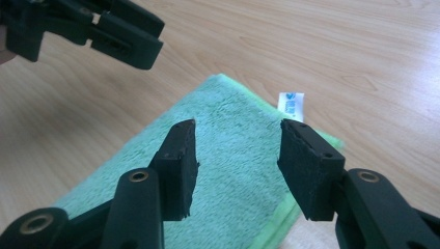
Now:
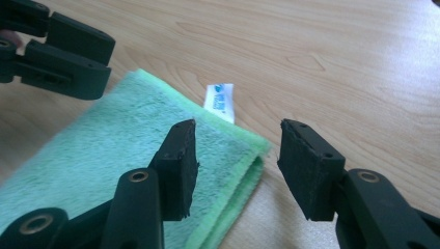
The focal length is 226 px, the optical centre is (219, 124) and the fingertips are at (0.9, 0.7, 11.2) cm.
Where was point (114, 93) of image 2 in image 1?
[201, 91]
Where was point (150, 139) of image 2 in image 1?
[234, 131]
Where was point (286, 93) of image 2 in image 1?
[344, 106]
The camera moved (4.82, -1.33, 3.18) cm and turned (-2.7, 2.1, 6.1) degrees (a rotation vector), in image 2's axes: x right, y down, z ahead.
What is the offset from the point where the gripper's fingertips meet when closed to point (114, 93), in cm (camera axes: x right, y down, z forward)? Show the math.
Match in image 1: (201, 91)
Lens distortion: small
Corrected for the turn = (201, 91) rotated by (2.7, -2.1, -6.1) degrees = (188, 82)
Shift in x = 188 - 114 = 74 px
Pixels from centre = 188 - 219 = -31 px
Depth = (focal length * move right - pixels from centre * move ahead) / shift = (226 * 4.82 - (-31) * 3.18) / 74 = (1089.32 - (-98.58)) / 74 = 1187.9 / 74 = 16.1 cm
Right of the camera = (x - centre x) * depth / focal length = (114 - 219) * 16.1 / 226 = -7.5 cm
Down from the camera = (y - centre y) * depth / focal length = (93 - 124) * 16.1 / 226 = -2.2 cm
From the fingertips = (right, down, depth) - fingertips = (-7.5, -2.2, 16.1) - (0.9, 0.7, 11.2) = (-8.4, -2.9, 4.9) cm
Between the fingers? no
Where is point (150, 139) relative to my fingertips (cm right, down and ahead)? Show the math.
Match in image 1: (234, 131)
Lens distortion: small
Corrected for the turn = (234, 131) rotated by (2.7, -2.1, -6.1) degrees = (226, 119)
Shift in x = 226 - 150 = 76 px
Pixels from centre = 226 - 219 = 7 px
Depth = (focal length * move right - pixels from centre * move ahead) / shift = (226 * 4.82 - 7 * 3.18) / 76 = (1089.32 - 22.26) / 76 = 1067.06 / 76 = 14.0 cm
Right of the camera = (x - centre x) * depth / focal length = (150 - 219) * 14.0 / 226 = -4.3 cm
Down from the camera = (y - centre y) * depth / focal length = (139 - 124) * 14.0 / 226 = 0.9 cm
From the fingertips = (right, down, depth) - fingertips = (-4.3, 0.9, 14.0) - (0.9, 0.7, 11.2) = (-5.2, 0.2, 2.8) cm
Between the fingers? no
